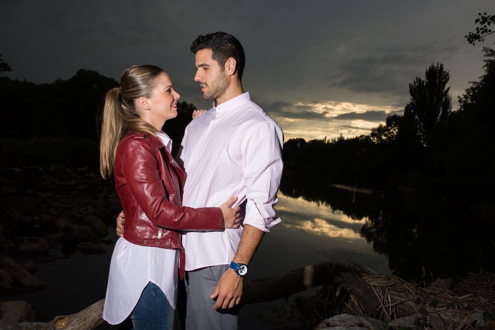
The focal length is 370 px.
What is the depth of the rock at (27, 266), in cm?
625.8
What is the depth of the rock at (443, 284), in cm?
580.9
